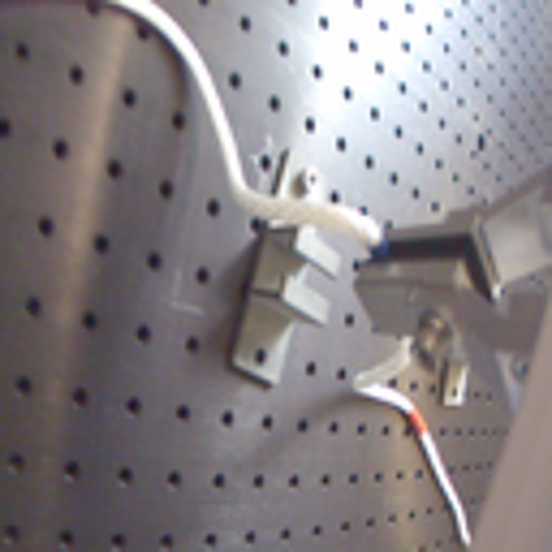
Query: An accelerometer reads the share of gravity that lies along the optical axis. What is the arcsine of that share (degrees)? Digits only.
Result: 54
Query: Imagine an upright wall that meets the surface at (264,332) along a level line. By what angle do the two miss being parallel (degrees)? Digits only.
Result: 89
